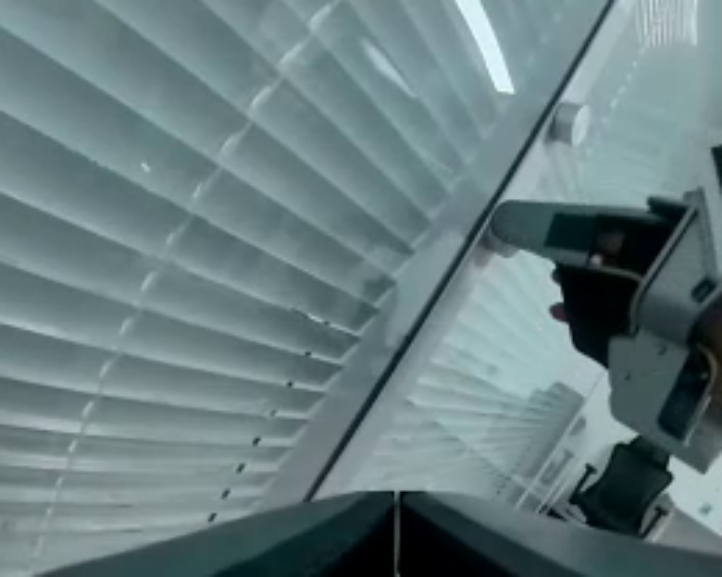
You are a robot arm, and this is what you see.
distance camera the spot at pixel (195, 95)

I'd say 154 mm.

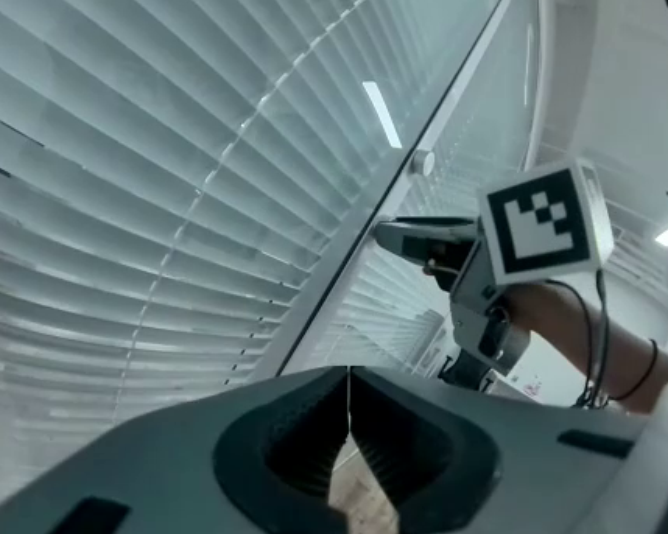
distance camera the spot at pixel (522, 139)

I'd say 1102 mm.

